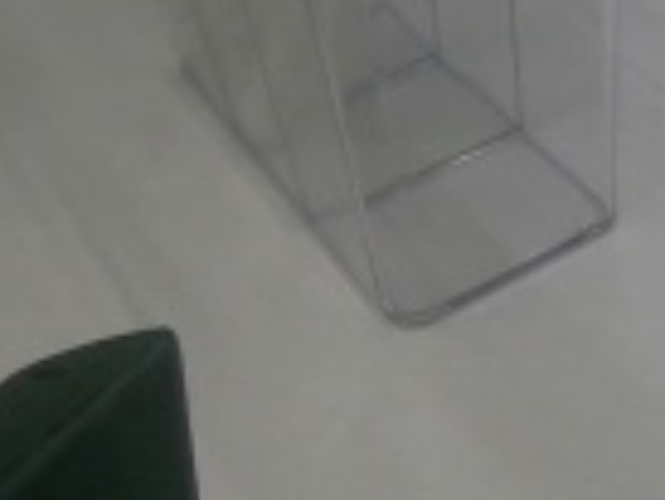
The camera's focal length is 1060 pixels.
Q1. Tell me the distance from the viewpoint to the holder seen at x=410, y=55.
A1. 18.3 centimeters

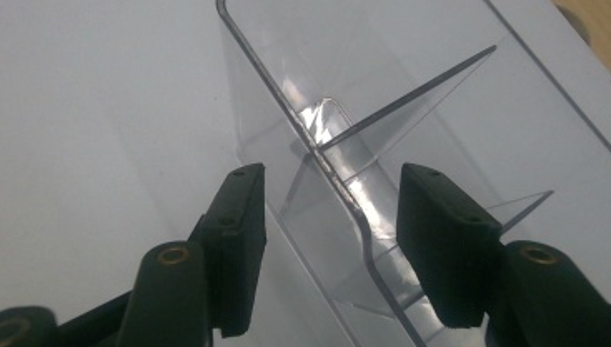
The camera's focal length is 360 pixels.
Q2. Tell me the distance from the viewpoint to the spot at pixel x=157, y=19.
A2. 18.8 centimeters

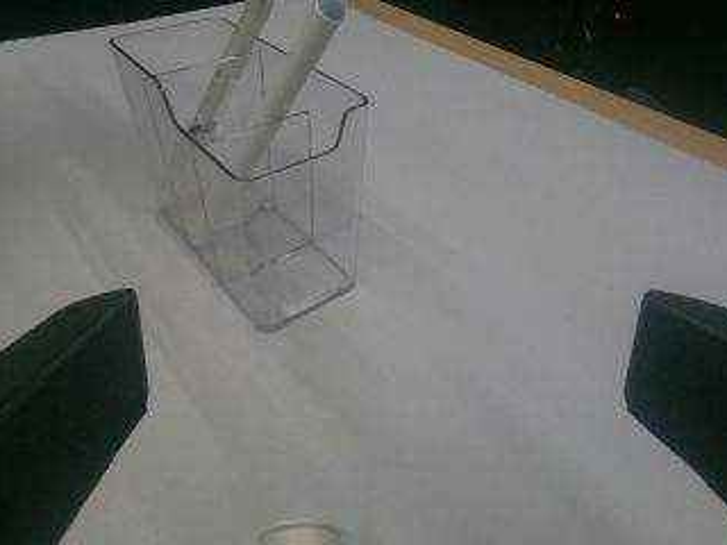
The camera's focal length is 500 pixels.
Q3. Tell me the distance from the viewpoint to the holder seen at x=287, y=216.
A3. 19.8 centimeters

